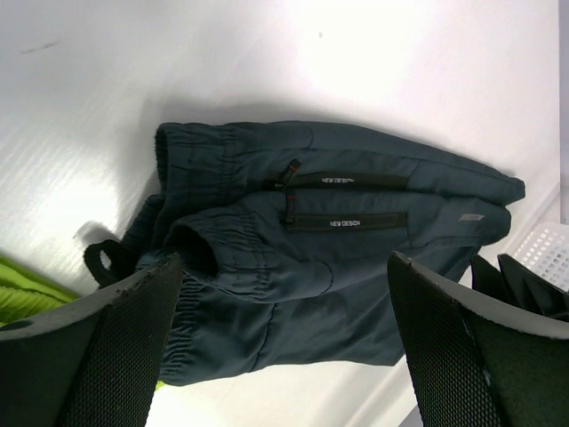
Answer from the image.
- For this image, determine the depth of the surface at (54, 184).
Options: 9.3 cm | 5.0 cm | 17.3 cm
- 17.3 cm
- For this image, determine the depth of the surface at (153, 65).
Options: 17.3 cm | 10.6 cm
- 17.3 cm
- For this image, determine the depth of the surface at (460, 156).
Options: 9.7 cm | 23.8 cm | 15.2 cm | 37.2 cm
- 37.2 cm
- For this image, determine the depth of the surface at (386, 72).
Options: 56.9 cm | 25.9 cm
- 25.9 cm
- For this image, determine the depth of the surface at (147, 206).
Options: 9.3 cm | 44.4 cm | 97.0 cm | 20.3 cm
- 20.3 cm
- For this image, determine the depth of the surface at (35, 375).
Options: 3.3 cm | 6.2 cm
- 6.2 cm
